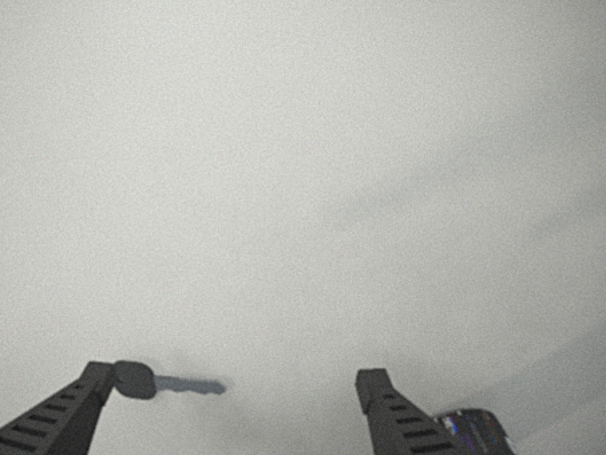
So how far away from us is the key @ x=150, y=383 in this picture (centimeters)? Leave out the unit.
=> 14.6
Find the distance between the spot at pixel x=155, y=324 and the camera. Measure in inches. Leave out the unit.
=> 5.5
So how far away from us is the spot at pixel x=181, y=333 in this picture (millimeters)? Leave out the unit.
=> 142
